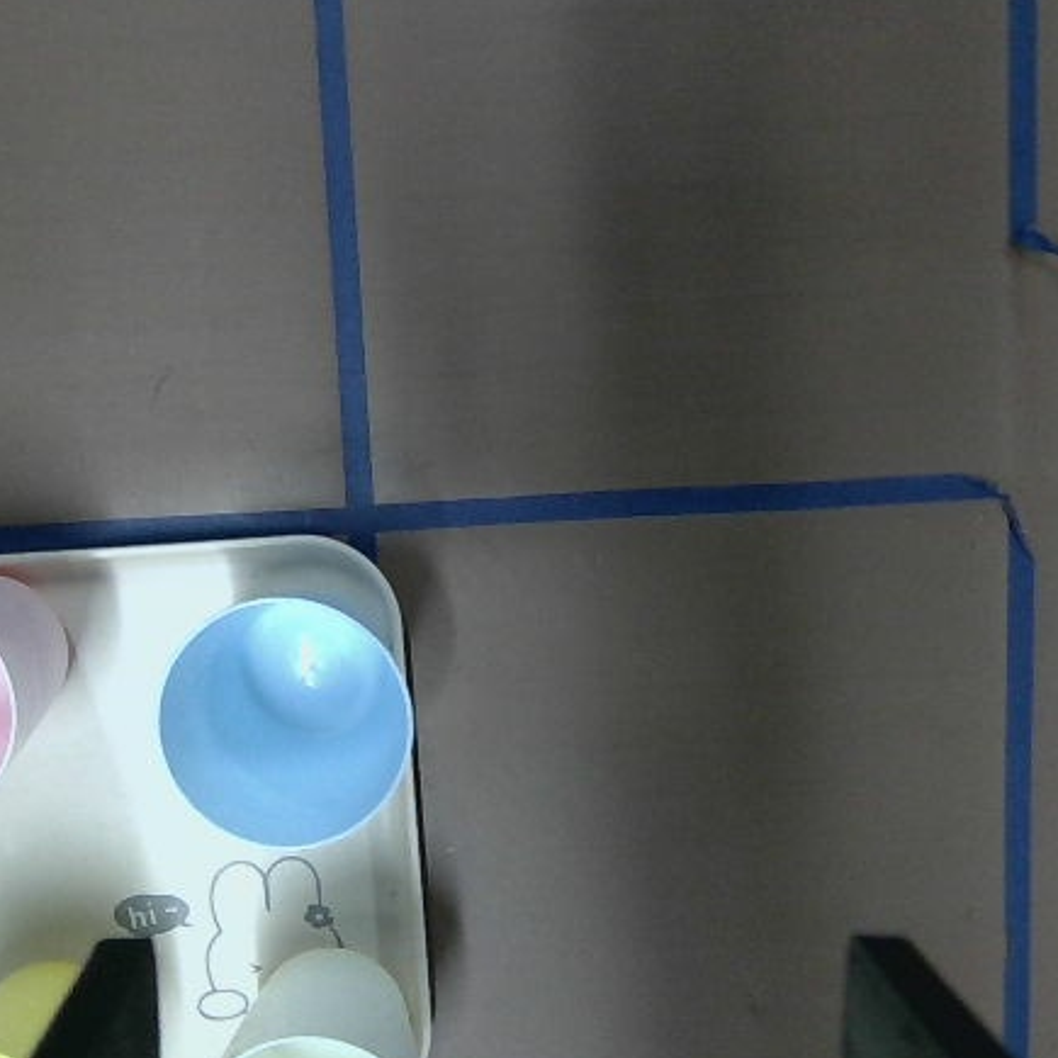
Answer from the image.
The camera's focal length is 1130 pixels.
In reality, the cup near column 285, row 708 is 7.7 centimetres wide.
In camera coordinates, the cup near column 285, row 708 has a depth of 41.6 centimetres.
